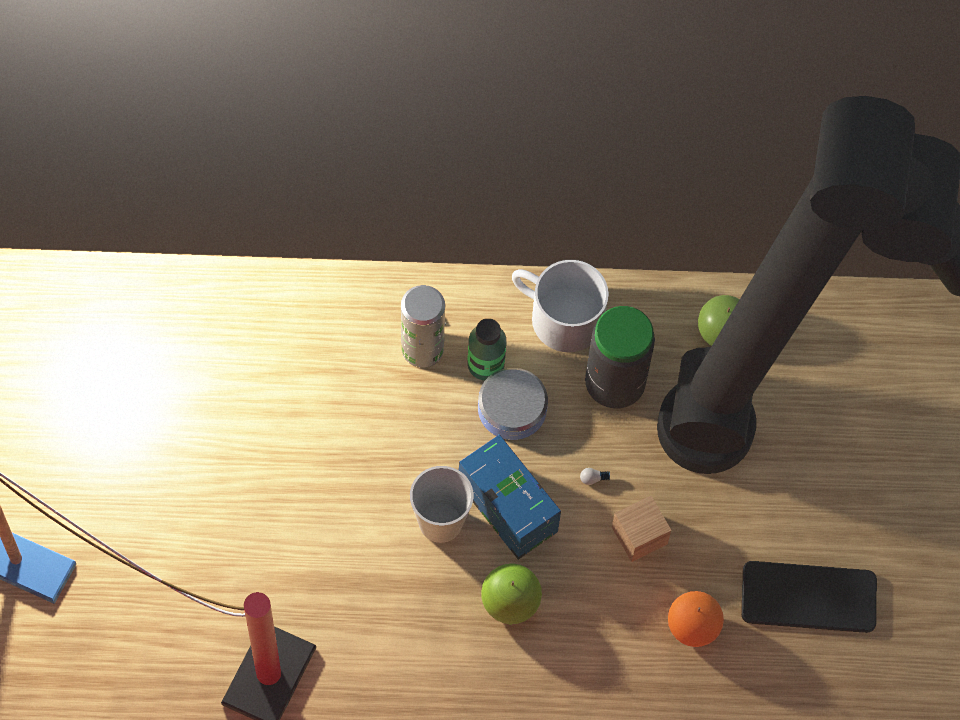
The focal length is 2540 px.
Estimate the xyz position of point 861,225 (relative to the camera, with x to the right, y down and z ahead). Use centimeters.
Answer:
(37.2, -13.1, 248.2)

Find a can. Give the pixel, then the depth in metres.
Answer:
(422, 326), 3.037 metres

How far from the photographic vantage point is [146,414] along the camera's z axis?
3.118 meters

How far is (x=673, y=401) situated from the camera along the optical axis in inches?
122.26

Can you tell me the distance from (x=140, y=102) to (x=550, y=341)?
0.683 m

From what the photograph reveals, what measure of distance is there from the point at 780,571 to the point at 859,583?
0.095 m

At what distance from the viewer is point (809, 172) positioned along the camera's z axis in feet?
11.633

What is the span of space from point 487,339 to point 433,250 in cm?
75.5

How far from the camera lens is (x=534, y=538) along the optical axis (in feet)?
9.920

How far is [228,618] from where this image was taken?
3015 millimetres

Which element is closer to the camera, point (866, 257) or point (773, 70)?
point (773, 70)

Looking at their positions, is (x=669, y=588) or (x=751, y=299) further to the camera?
(x=669, y=588)

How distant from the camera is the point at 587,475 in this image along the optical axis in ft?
10.100

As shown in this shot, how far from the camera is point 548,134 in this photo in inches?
136.42

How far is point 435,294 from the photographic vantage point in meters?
3.046

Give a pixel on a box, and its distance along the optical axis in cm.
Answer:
(510, 497), 300.8 cm

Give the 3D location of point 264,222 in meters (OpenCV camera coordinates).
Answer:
(-0.316, -0.201, 3.727)

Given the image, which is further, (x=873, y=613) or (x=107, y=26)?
(x=107, y=26)

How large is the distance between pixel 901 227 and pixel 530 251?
1302 mm
